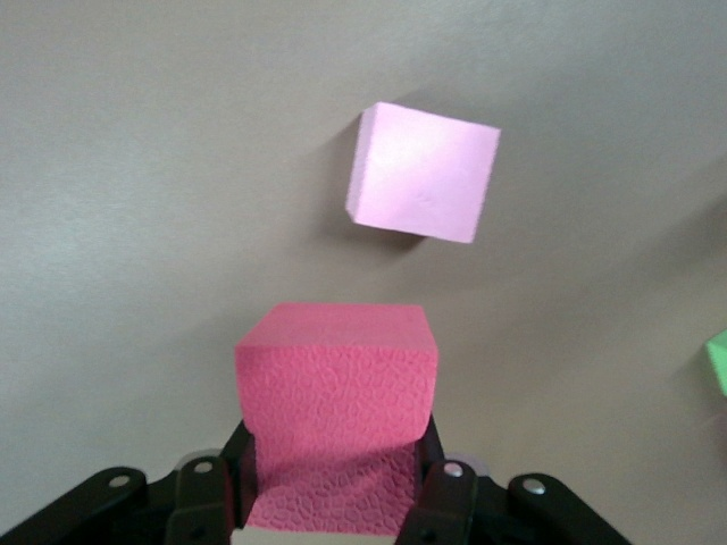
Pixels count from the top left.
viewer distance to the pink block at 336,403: 13.1cm
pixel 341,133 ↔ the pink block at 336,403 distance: 18.3cm
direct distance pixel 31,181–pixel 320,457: 23.7cm
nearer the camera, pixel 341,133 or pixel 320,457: pixel 320,457
